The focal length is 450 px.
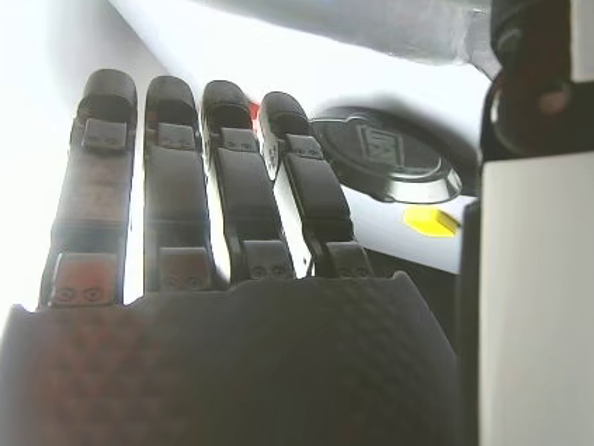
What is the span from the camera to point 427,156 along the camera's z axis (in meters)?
0.36

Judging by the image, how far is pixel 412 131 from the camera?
341mm

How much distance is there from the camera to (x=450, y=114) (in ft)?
1.00

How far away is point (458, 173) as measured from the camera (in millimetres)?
377

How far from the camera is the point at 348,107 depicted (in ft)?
1.16
